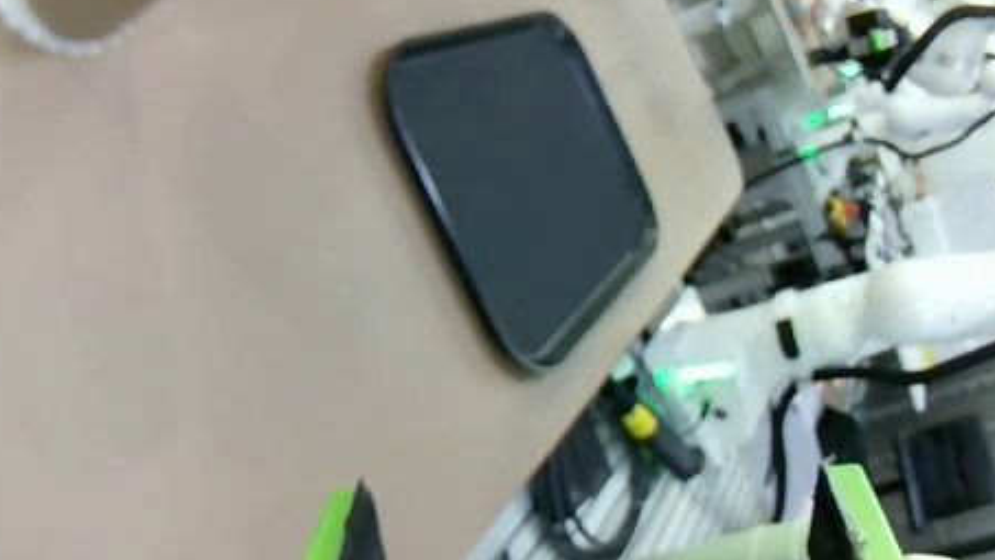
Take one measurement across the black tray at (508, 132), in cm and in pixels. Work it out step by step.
Real size ≈ 26.2 cm
Opposite edges: (459, 32), (595, 318)
Apparent size = √((595 − 459)² + (318 − 32)²) = 317 px
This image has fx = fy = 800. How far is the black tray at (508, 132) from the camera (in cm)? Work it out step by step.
Distance = focal length × real size ÷ apparent size = 800 × 26.2 ÷ 317 = 66.1 cm
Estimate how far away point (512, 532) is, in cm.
72.6
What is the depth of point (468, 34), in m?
0.638
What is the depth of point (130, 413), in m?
0.316
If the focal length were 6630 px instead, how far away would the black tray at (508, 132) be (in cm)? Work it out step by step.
Distance = focal length × real size ÷ apparent size = 6630 × 26.2 ÷ 317 = 548.0 cm
